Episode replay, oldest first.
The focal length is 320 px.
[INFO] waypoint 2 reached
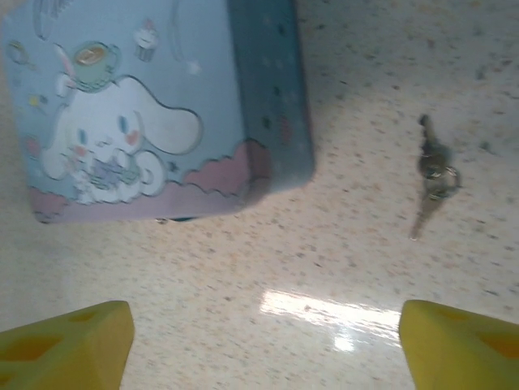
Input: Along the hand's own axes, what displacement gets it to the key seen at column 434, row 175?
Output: 8.2 cm to the right, 1.5 cm up and 7.4 cm forward in the gripper frame.
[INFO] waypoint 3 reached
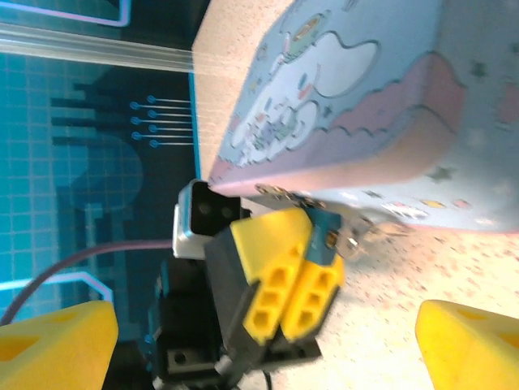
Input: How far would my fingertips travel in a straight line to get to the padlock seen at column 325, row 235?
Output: The fingertips are 5.9 cm from the padlock seen at column 325, row 235.
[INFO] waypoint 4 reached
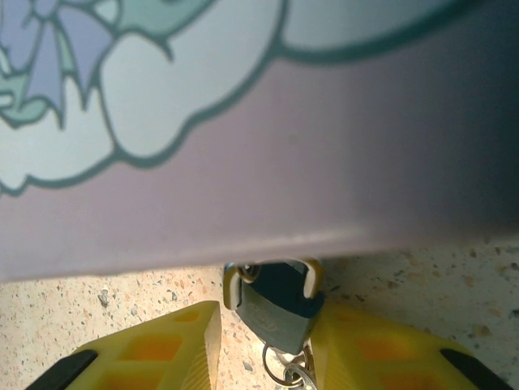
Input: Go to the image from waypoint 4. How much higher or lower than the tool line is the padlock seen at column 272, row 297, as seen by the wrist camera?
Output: 1.7 cm up.
